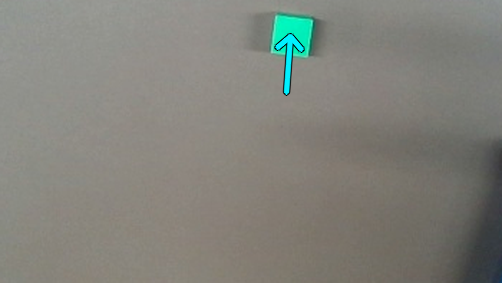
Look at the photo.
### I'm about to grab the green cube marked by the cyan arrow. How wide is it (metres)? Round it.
0.04 meters

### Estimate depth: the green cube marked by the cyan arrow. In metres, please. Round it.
0.52 meters

